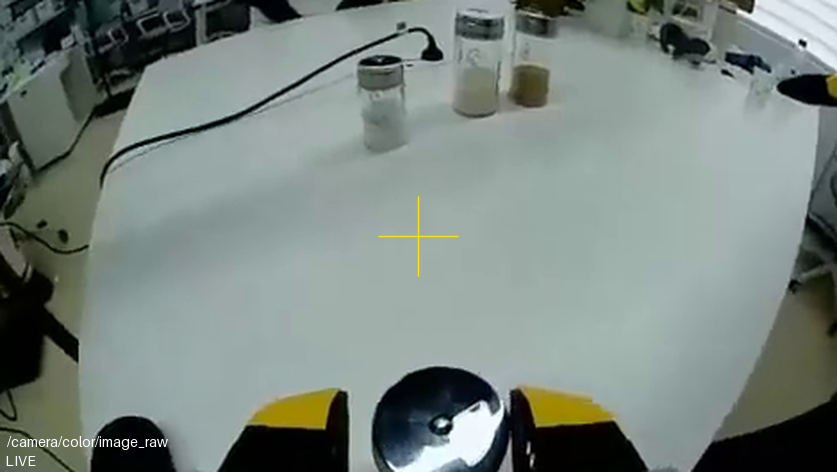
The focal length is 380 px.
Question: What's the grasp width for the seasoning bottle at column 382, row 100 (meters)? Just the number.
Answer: 0.042

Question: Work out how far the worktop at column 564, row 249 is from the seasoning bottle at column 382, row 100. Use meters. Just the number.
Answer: 0.213

